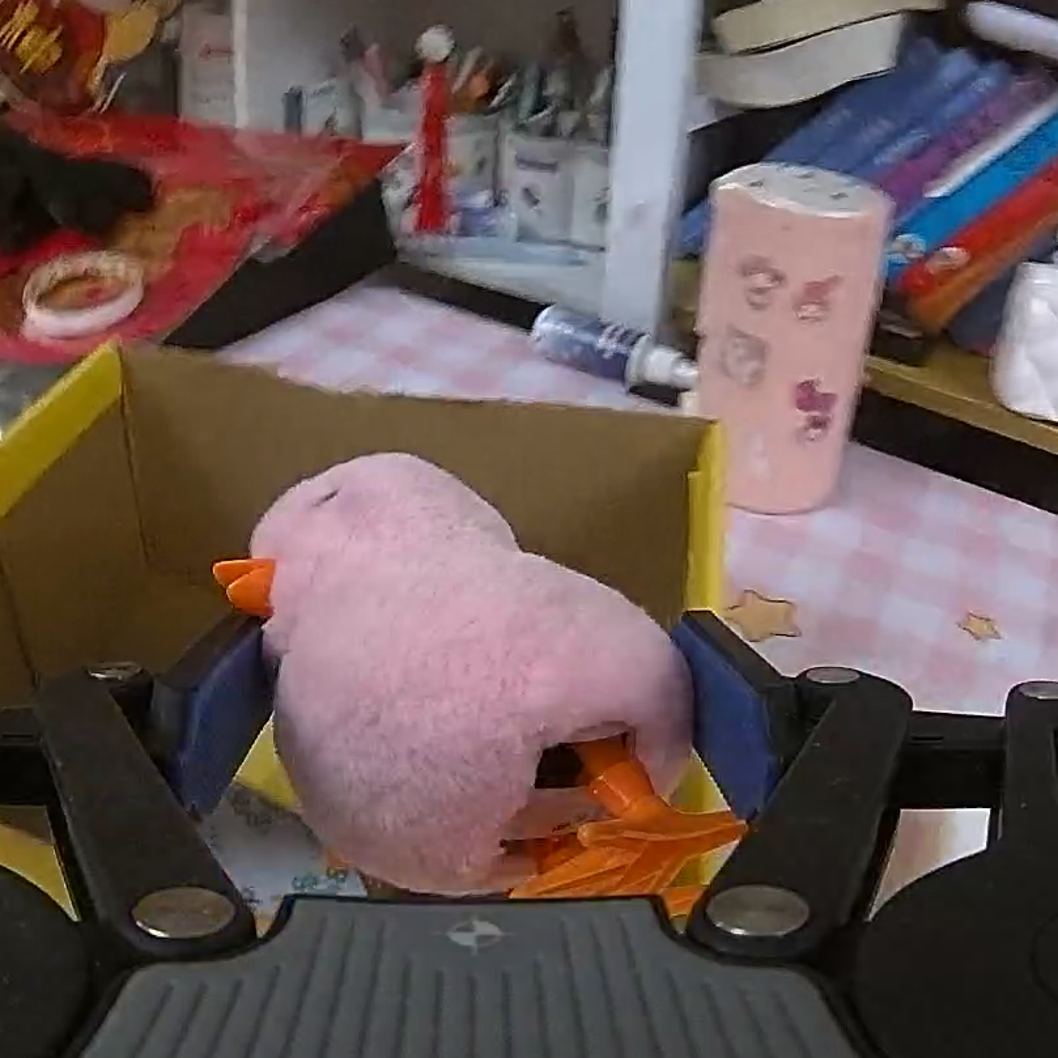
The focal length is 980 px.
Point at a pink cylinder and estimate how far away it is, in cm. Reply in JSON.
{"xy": [786, 340], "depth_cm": 45.8}
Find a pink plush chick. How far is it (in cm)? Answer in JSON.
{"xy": [440, 654], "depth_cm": 11.4}
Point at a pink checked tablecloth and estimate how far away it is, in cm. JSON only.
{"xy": [923, 563], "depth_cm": 46.8}
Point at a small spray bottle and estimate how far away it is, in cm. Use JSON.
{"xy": [610, 340], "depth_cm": 61.7}
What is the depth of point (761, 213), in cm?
44.2
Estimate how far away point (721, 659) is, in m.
0.12
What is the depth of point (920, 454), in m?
0.58
